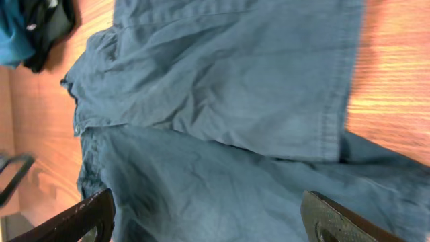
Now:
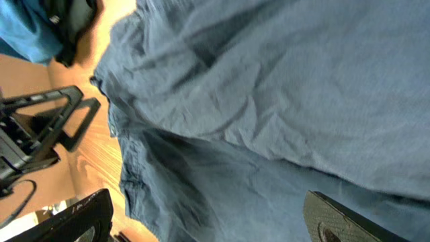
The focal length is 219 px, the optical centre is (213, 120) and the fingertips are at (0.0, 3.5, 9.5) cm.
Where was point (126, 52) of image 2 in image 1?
[100, 57]
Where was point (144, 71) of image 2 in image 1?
[113, 73]
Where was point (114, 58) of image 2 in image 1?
[88, 62]
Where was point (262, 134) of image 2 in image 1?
[198, 120]
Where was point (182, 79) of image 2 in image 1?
[143, 80]
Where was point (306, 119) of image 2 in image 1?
[226, 108]
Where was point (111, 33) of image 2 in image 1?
[87, 42]
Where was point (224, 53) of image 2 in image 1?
[175, 63]
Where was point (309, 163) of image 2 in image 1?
[228, 140]
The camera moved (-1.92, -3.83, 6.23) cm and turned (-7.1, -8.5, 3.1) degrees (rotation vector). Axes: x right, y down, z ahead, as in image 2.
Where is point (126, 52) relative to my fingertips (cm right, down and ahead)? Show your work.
Match in image 1: (100, 57)
Lens distortion: small
Without the rotation = (100, 57) rotated by (7.1, 8.5, -3.1) degrees = (131, 37)
Disparity in y = 37 − 52 = -15 px
Pixels from centre = 37 − 120 = -83 px
Depth = (focal length × move down − pixels from centre × move ahead) / disparity = (219 × (-3.83) − (-83) × 6.23) / (-15) = (-838.77 − (-517.09)) / (-15) = -321.68 / (-15) = 21.4 cm
Right of the camera = (x − centre x) × depth / focal length = (126 − 213) × 21.4 / 219 = -8.5 cm
Down from the camera = (y − centre y) × depth / focal length = (52 − 120) × 21.4 / 219 = -6.6 cm
From the fingertips = (right, down, depth) − fingertips = (-8.5, -6.6, 21.4) − (0.0, 3.5, 9.5) = (-8.5, -10.1, 11.9) cm
Between the fingers? no
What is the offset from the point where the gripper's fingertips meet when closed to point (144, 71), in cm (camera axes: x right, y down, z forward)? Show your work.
Match in image 1: (113, 73)
Lens distortion: small
Without the rotation = (113, 73) rotated by (7.1, 8.5, -3.1) degrees = (145, 52)
Disparity in y = 52 − 71 = -19 px
Pixels from centre = 52 − 120 = -68 px
Depth = (focal length × move down − pixels from centre × move ahead) / disparity = (219 × (-3.83) − (-68) × 6.23) / (-19) = (-838.77 − (-423.64)) / (-19) = -415.13 / (-19) = 21.8 cm
Right of the camera = (x − centre x) × depth / focal length = (144 − 213) × 21.8 / 219 = -6.9 cm
Down from the camera = (y − centre y) × depth / focal length = (71 − 120) × 21.8 / 219 = -4.9 cm
From the fingertips = (right, down, depth) − fingertips = (-6.9, -4.9, 21.8) − (0.0, 3.5, 9.5) = (-6.9, -8.4, 12.3) cm
Between the fingers? no
